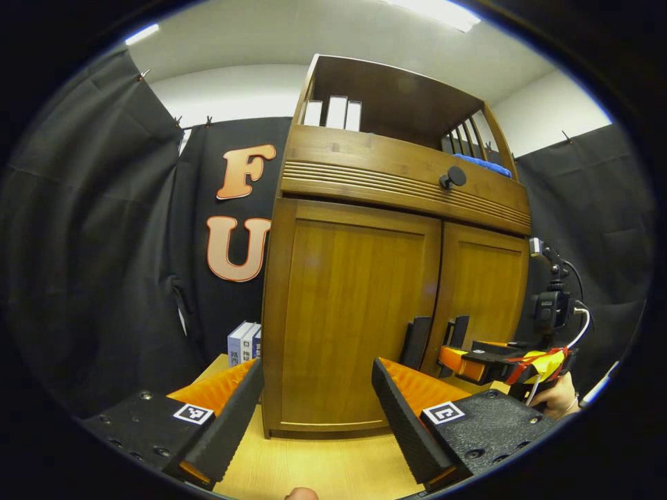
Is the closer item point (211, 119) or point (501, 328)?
point (501, 328)

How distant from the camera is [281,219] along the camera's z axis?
30.9 centimetres

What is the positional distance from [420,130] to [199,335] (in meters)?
1.365

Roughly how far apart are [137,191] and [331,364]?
0.924 meters

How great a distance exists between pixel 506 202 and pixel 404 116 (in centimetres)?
54.8

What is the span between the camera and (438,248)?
0.317 m

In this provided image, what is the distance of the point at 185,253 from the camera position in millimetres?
784

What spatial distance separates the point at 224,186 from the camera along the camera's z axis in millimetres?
834

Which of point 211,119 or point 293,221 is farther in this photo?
point 211,119

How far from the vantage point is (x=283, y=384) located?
295 mm

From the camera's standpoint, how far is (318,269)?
31.1cm

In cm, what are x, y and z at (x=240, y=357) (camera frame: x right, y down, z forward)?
(-24.4, 32.5, 48.9)

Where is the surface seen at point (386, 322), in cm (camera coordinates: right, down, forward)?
(8.3, 12.6, 31.8)

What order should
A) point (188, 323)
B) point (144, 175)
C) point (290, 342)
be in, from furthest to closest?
point (188, 323)
point (144, 175)
point (290, 342)

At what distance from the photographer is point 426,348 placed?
0.301 metres

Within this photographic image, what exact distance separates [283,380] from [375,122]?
926 millimetres

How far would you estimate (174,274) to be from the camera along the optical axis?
753 millimetres
